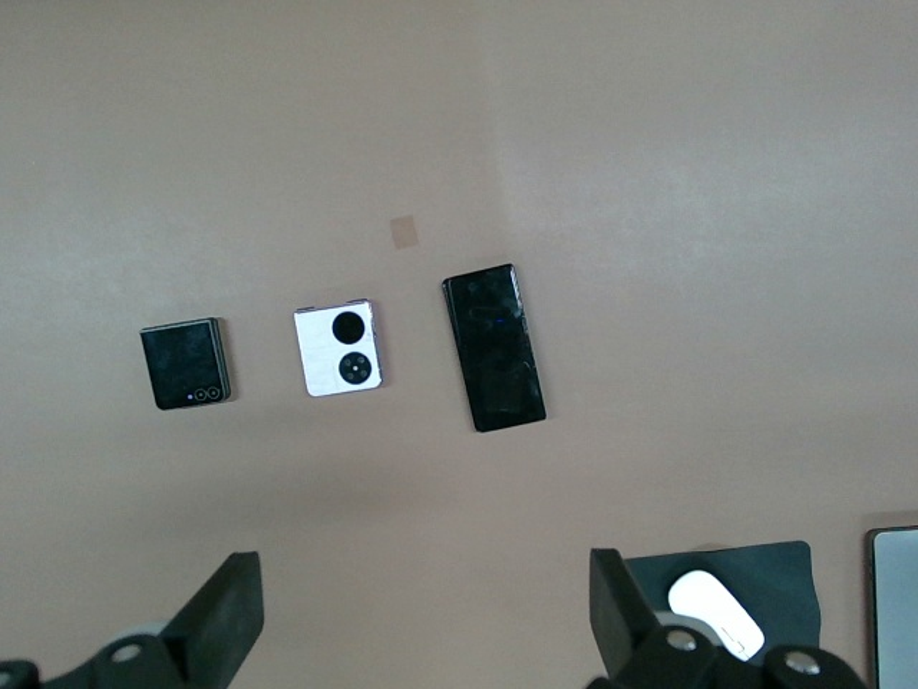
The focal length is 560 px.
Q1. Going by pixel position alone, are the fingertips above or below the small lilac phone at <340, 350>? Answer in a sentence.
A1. In the camera image, the fingertips are below the small lilac phone at <340, 350>.

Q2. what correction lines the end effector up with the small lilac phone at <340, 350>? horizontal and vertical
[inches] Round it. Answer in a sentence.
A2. Move 4 inches left and 1 inch up.

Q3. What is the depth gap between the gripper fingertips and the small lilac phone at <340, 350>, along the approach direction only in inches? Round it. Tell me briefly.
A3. 15 inches forward.

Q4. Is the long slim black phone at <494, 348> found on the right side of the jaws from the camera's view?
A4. yes

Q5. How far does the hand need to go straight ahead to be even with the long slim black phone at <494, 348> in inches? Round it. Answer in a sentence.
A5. The long slim black phone at <494, 348> is 15 inches ahead.

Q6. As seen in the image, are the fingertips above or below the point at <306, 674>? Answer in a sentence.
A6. The fingertips appear above the point at <306, 674> in the image.

